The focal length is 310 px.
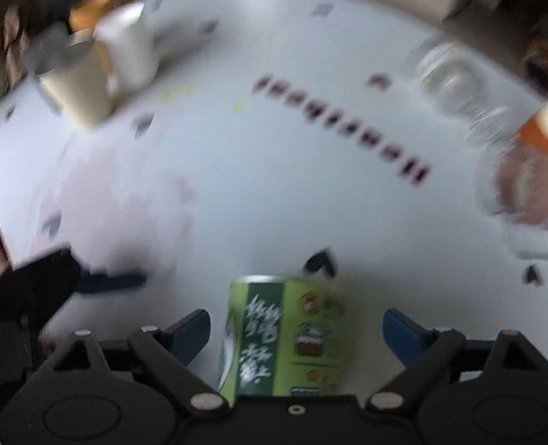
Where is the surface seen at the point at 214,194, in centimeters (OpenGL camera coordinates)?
(-5.3, 2.5, -26.9)

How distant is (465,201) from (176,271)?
270 millimetres

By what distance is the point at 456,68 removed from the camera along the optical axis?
0.843 ft

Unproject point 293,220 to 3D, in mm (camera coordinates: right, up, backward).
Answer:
(16, 2, -255)

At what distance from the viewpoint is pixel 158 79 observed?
1.170 feet

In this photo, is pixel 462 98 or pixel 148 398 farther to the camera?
pixel 462 98

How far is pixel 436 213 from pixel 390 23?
37.3cm

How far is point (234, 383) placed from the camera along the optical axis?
5.02 inches

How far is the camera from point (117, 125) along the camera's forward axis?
0.321 metres

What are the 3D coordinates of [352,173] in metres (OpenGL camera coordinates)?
(0.071, 0.045, -0.273)

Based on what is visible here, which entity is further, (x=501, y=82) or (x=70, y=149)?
(x=501, y=82)

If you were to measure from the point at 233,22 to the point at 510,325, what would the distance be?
1.776 ft

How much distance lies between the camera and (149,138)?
306 mm

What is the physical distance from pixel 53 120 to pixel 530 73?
2701 mm

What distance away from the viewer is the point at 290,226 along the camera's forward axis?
25.2cm

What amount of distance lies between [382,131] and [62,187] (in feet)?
1.169

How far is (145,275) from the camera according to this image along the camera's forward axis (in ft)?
0.779

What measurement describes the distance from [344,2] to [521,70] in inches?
89.78

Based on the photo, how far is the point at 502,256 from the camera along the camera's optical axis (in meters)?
0.228

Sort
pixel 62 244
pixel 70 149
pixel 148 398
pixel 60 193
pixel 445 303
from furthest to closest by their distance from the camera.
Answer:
1. pixel 70 149
2. pixel 60 193
3. pixel 62 244
4. pixel 445 303
5. pixel 148 398

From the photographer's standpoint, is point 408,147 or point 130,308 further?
point 408,147

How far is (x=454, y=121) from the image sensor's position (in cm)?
30.4

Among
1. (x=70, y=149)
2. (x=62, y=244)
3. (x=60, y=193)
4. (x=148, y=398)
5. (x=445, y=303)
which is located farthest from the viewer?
(x=70, y=149)
